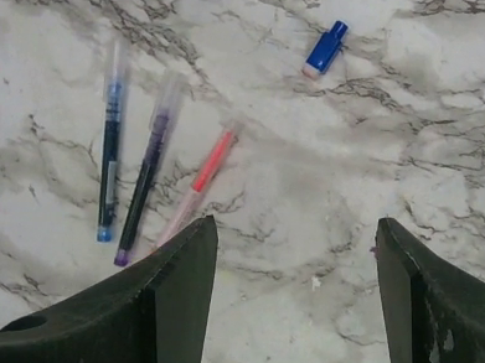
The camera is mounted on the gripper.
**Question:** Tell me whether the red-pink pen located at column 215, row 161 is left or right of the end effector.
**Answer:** Left

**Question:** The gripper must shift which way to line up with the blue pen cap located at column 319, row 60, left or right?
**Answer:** Right

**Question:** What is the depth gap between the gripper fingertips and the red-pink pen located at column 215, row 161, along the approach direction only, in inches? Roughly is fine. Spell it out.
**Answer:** Five inches

